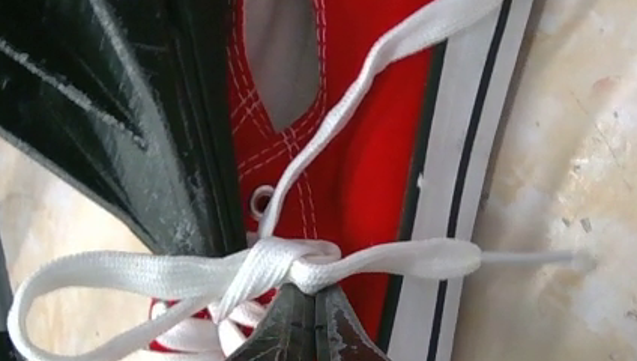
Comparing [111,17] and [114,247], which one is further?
[114,247]

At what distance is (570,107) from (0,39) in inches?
5.21

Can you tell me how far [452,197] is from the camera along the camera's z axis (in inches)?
5.98

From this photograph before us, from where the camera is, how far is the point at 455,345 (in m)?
0.165

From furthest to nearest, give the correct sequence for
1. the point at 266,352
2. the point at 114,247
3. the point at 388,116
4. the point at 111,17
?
the point at 114,247, the point at 388,116, the point at 111,17, the point at 266,352

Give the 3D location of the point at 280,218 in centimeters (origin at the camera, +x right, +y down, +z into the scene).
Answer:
(-0.9, 0.9, 15.6)

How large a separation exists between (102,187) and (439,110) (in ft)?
0.270

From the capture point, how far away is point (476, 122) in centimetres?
15.2

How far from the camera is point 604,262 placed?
14.0 cm

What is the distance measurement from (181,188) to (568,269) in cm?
8.9

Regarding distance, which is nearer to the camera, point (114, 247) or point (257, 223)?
point (257, 223)

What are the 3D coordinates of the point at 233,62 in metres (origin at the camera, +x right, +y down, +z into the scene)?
(-0.020, -0.028, 0.156)

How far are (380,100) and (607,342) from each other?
0.240ft

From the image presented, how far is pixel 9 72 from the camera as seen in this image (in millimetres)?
159

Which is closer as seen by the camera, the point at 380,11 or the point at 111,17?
the point at 111,17

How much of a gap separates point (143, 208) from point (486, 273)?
0.085m

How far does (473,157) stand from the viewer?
0.154m

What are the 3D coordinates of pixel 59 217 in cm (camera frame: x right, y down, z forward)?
(-15.0, 2.2, 37.7)

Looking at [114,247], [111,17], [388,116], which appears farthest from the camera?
[114,247]

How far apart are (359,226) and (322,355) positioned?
0.192ft

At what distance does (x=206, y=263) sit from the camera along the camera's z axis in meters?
0.142

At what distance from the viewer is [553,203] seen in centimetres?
15.2

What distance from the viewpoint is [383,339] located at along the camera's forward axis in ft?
0.476
